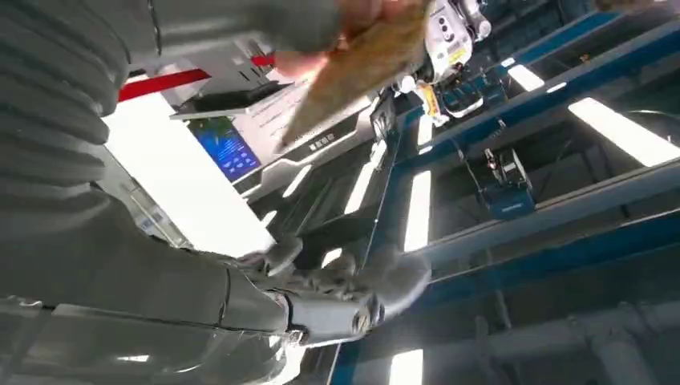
What is the depth value of the point at (432, 62) (meters)? Reply in plain English.
Depth: 1.81 m.
